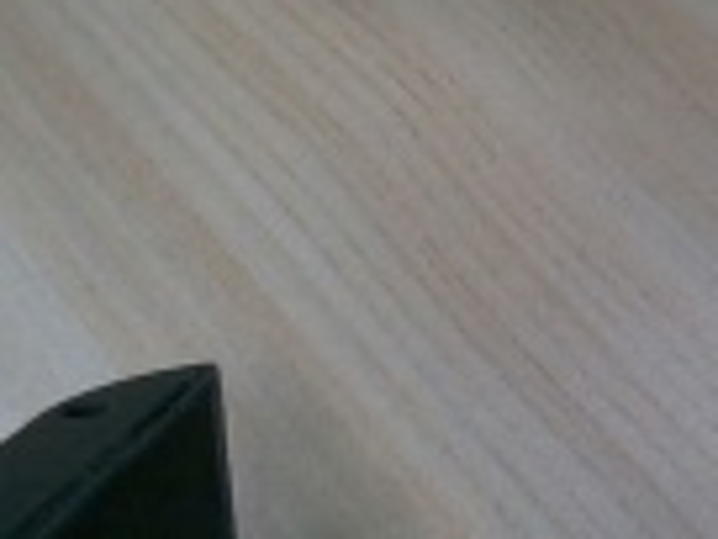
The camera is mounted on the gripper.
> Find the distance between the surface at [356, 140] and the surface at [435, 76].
1.1 centimeters
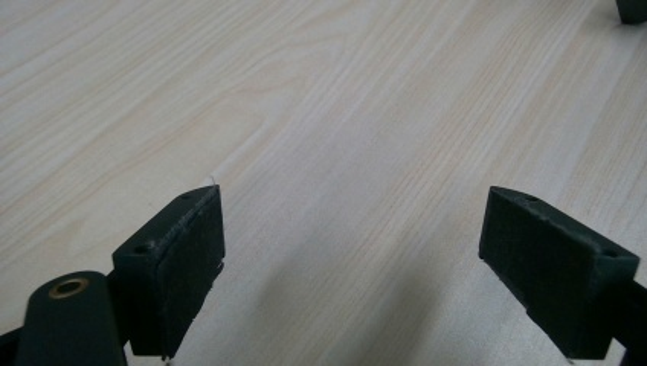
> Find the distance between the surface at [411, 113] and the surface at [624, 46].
11.9 centimeters
